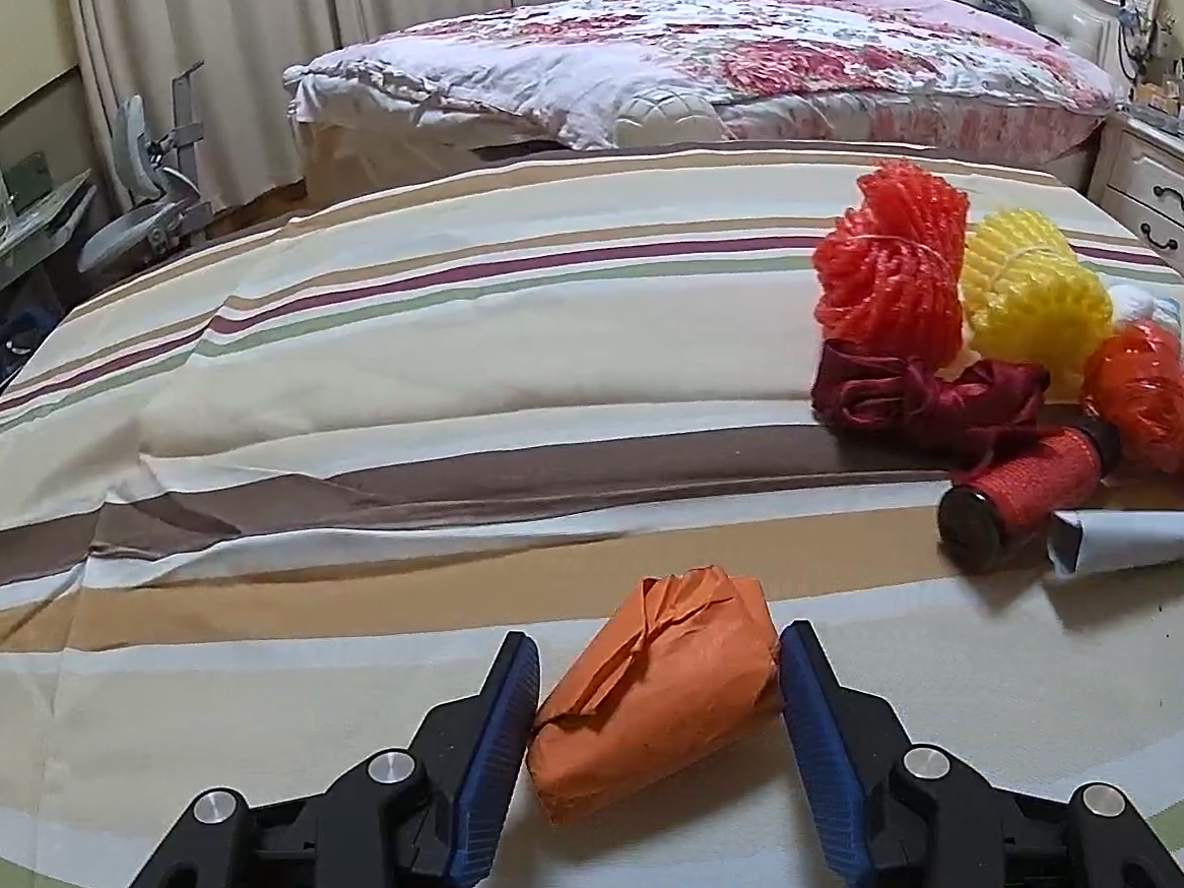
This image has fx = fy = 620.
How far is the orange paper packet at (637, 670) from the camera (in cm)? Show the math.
Real size ≈ 3.1 cm
Opposite edges: (611, 617), (685, 766)
Apparent size = √((685 - 611)² + (766 - 617)²) = 166 px
Distance from the camera = focal length · real size / apparent size = 620 · 3.1 / 166 = 11.6 cm
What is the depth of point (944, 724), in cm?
12.1
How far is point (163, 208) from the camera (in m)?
1.358
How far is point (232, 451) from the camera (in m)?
0.184
